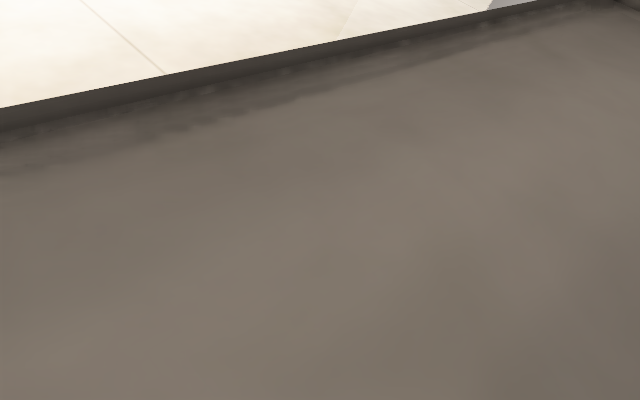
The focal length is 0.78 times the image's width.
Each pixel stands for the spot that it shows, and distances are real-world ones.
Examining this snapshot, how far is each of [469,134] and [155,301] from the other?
1.700 ft

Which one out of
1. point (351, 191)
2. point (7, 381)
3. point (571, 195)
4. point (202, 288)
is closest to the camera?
point (7, 381)

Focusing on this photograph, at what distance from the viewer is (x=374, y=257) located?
0.505 m

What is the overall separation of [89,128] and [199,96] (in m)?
0.148

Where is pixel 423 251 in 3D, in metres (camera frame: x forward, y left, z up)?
(0.529, -0.108, -0.054)

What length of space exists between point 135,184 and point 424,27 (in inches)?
26.71

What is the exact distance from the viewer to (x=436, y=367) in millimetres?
425

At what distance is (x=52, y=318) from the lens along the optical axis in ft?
1.233

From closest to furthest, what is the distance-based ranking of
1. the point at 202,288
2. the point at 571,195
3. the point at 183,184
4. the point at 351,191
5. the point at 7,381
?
the point at 7,381 < the point at 202,288 < the point at 183,184 < the point at 351,191 < the point at 571,195

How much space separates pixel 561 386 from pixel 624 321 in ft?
0.450

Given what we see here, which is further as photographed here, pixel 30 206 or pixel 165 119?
pixel 165 119

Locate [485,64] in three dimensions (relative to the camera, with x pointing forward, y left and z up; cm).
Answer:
(96.6, -31.7, 25.9)

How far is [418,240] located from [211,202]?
0.221 m

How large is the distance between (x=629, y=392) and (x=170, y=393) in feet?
1.305

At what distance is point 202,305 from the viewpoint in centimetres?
41.5

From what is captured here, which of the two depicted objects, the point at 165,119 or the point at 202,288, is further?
the point at 165,119

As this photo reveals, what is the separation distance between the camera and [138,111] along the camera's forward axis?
0.592 meters

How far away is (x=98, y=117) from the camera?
0.563 m

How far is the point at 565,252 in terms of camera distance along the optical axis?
0.586 m

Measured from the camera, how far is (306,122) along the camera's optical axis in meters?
0.661

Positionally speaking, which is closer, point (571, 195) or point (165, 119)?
point (165, 119)

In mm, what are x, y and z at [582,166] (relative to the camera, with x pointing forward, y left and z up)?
(753, -391, 50)

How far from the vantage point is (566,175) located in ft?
2.365
